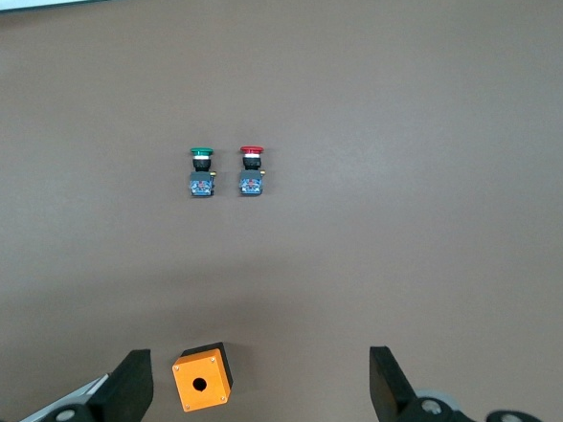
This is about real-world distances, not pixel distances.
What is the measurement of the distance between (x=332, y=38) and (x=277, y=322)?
0.488 metres

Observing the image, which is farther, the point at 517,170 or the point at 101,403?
the point at 517,170

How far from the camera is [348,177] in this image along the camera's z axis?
62.5 centimetres

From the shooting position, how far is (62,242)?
642mm

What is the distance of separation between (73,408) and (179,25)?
645mm

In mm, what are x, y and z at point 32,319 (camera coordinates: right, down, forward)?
(-439, 191, 647)

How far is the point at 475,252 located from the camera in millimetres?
621

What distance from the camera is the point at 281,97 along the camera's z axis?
62.3 cm

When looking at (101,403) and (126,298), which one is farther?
(126,298)

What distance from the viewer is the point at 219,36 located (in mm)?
623

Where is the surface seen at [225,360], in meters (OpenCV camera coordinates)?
(-0.096, 0.256, 0.628)

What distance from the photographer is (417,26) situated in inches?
24.10

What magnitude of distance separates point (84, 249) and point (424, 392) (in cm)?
64.1

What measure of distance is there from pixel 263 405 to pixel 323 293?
0.226m

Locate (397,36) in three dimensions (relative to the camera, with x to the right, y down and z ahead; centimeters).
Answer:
(19.3, -28.8, 61.4)

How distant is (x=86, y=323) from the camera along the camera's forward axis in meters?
0.645

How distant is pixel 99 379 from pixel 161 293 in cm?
18.8

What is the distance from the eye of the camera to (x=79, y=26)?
63.0cm

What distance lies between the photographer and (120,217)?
2.092 ft

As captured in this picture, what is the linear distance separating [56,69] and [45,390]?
1.846ft

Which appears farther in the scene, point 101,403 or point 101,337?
point 101,337
